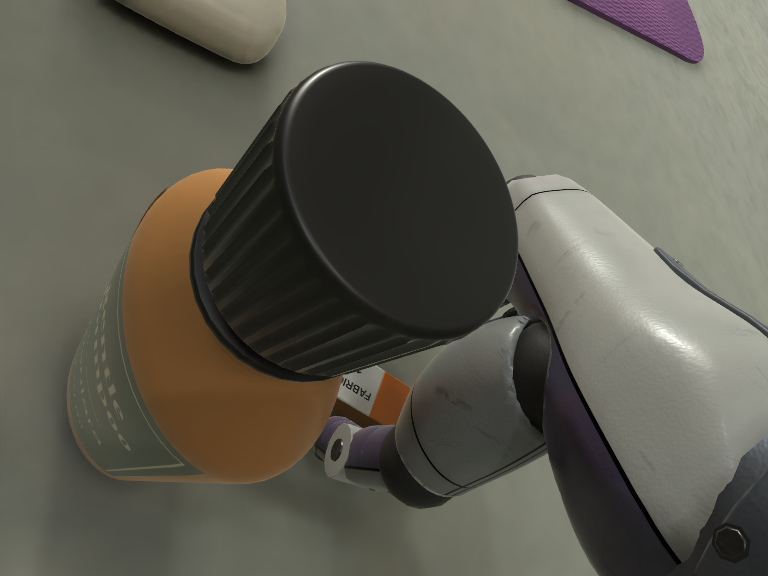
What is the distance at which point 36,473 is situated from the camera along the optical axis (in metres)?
0.158

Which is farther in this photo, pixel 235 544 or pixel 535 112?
pixel 535 112

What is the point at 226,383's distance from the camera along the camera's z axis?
0.068 m

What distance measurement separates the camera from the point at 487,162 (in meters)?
0.058

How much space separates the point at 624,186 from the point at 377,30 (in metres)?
0.265

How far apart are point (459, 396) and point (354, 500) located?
5.37 inches

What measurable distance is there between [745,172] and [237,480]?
0.789 metres

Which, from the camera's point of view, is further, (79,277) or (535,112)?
(535,112)

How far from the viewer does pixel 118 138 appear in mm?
203

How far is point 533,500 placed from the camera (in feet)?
0.903

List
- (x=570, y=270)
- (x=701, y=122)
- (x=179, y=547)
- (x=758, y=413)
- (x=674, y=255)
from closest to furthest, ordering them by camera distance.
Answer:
(x=758, y=413) → (x=570, y=270) → (x=179, y=547) → (x=674, y=255) → (x=701, y=122)

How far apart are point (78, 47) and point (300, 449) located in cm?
20.8

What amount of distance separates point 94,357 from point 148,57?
0.557 feet

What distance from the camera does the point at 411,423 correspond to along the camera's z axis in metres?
0.114

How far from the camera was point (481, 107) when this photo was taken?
35.7cm

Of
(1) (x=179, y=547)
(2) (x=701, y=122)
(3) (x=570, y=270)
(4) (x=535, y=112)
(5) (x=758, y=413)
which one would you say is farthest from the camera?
(2) (x=701, y=122)

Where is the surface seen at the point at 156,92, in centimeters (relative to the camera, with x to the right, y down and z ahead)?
(-9.9, -8.5, 21.9)

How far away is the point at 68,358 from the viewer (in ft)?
0.563

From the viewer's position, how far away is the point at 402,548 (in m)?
0.222

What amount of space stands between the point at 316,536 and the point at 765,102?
3.286ft

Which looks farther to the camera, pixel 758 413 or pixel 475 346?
pixel 475 346

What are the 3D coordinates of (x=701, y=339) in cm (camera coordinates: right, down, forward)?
(4.7, 0.8, 7.5)

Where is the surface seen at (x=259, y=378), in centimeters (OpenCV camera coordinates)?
(-1.6, 1.2, 6.7)
